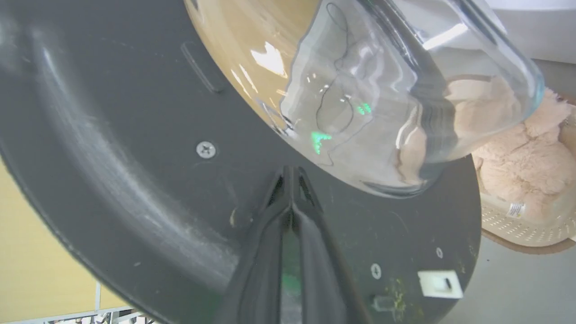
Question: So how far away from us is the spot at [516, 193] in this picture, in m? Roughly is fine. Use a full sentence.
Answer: The spot at [516, 193] has a depth from the camera of 0.36 m.

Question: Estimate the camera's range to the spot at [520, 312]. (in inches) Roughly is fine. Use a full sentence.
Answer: Seen from the camera, the spot at [520, 312] lies at a depth of 16 in.

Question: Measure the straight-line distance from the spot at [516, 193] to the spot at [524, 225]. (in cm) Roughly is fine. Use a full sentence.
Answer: The segment joining the spot at [516, 193] and the spot at [524, 225] has a length of 6 cm.

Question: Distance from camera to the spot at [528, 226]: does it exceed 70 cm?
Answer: No.

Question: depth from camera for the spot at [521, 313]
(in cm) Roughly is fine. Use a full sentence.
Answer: The camera sees the spot at [521, 313] at a depth of 40 cm.

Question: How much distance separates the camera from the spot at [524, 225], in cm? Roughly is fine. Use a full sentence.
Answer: The estimated depth of the spot at [524, 225] from the camera is 33 cm.

